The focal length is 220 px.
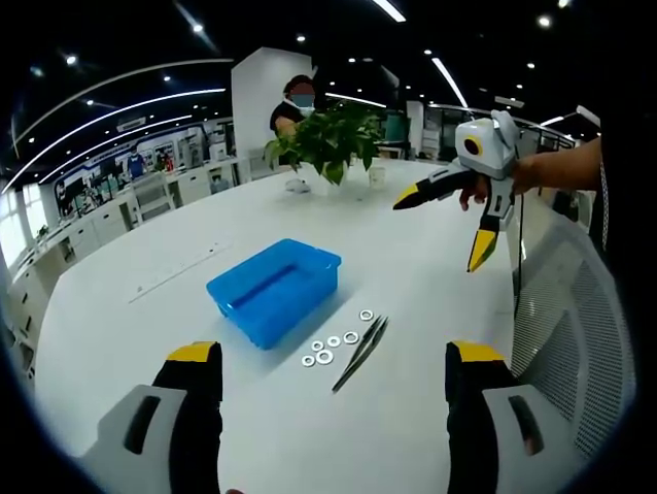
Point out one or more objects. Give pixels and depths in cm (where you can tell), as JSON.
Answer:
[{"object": "tweezers", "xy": [359, 351], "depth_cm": 23.2}, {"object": "plant", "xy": [326, 139], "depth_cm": 56.3}, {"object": "washers", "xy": [334, 342], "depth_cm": 24.5}, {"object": "person", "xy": [299, 102]}]

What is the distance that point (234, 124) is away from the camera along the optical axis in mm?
2901

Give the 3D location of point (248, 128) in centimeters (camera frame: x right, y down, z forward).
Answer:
(-132.7, -195.2, 304.1)

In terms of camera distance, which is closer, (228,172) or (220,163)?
(220,163)

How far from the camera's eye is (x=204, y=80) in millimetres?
2846

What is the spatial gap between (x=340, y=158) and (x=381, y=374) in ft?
1.928

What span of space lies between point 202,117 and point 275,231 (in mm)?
4770

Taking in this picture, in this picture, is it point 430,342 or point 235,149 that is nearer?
point 430,342

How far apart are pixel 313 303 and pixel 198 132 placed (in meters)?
4.925

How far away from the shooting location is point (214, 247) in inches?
18.63

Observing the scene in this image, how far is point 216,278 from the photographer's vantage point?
277 millimetres

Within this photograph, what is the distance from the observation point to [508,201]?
0.641ft

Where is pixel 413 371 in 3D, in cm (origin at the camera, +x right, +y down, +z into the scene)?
(9.3, 13.7, 19.8)

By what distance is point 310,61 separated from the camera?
3.014 meters

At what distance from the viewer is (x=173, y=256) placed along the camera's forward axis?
1.445ft

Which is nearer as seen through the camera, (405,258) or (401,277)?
(401,277)

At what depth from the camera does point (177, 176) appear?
192.6 cm

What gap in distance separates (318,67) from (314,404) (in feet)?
14.477
